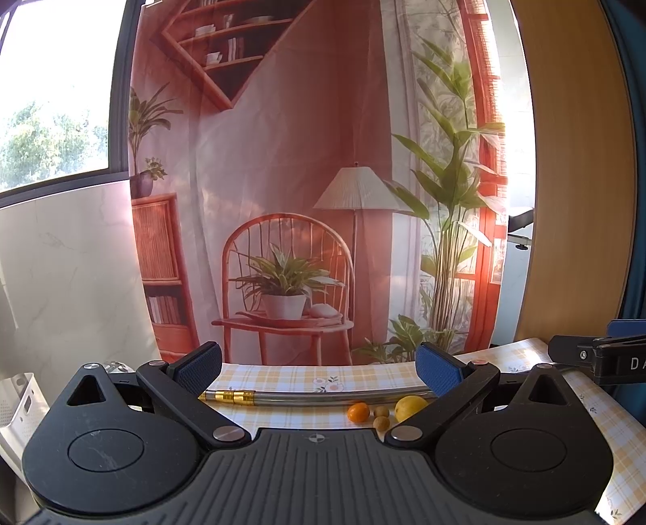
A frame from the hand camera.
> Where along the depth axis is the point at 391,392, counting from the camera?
52.8 cm
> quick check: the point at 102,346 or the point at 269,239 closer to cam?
the point at 269,239
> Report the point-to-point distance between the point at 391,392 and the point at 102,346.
122.5 cm
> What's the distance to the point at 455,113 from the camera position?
73.1 cm
